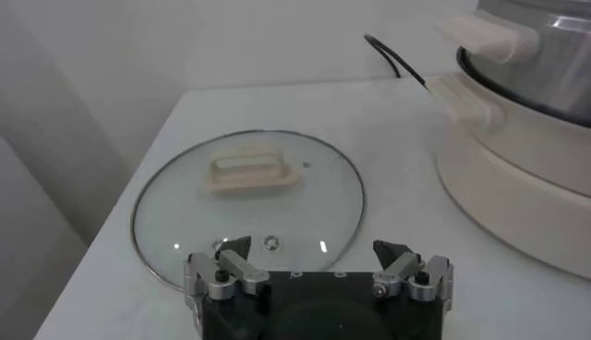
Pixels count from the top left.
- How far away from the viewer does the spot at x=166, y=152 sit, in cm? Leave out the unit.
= 46.7
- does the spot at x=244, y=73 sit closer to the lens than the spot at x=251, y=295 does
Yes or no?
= no
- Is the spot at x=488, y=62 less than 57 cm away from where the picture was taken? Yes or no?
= yes
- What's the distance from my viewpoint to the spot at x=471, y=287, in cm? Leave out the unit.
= 28.1
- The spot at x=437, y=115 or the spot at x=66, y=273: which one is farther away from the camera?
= spot at x=66, y=273
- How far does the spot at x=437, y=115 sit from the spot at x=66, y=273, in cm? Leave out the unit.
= 81.3
